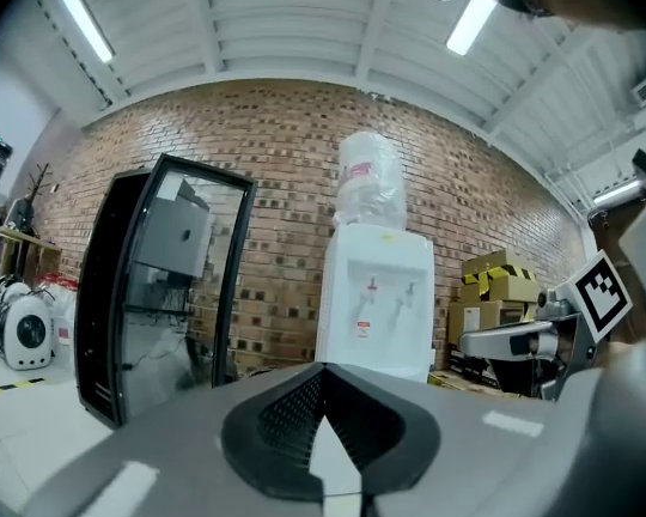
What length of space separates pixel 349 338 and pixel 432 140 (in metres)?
1.712

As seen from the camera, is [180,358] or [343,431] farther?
[180,358]

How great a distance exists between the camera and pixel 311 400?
0.266ft

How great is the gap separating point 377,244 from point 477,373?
2.734 feet

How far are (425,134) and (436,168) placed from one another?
1.279 feet

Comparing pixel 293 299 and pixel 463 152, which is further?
pixel 463 152

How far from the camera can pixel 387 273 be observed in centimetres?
45.9

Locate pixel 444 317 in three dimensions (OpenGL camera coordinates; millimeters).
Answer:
(697, -328, -886)

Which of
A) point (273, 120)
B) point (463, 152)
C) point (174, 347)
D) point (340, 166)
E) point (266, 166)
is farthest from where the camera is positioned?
point (463, 152)

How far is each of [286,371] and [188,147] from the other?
151.2cm

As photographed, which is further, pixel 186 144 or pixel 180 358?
pixel 186 144

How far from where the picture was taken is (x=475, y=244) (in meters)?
1.053

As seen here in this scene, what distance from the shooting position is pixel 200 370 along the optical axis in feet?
1.437

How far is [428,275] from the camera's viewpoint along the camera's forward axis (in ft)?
1.550

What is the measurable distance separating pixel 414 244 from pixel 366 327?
0.268 m

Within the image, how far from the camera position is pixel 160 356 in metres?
0.391

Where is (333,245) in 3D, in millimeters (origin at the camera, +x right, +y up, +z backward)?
(30, 38, -537)

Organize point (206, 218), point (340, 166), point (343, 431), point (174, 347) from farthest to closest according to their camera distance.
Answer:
point (340, 166)
point (206, 218)
point (174, 347)
point (343, 431)

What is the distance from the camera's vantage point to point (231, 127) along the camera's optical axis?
104.8 centimetres

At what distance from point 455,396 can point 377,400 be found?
0.034 m

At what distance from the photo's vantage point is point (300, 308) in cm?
81.0

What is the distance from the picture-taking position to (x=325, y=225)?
92.8 cm

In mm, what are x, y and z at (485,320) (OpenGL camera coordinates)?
(745, -267, -634)
